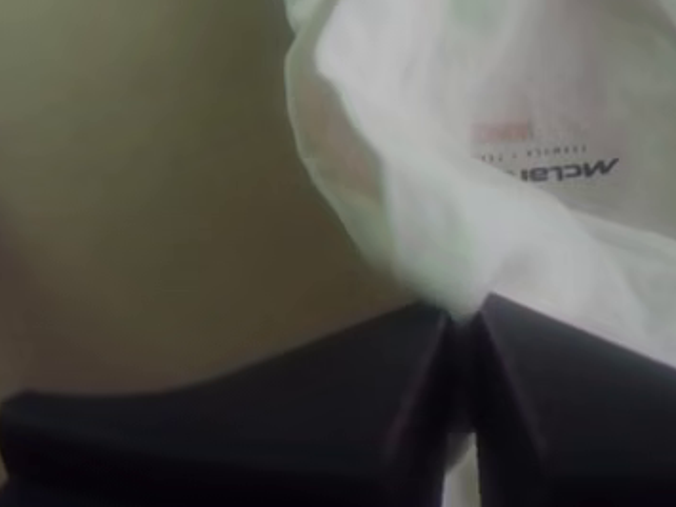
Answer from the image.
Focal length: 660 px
The distance between the lens and the spot at pixel (595,372) is 0.064 m.
The range from the camera to the spot at pixel (572,141) is 0.307 m.
The picture puts the spot at pixel (138,296) at a depth of 0.303 m.
From the viewpoint of this photo, the spot at pixel (176,107) is 0.315 m away.
The camera is separated from the spot at pixel (642,162) by 0.303 m.
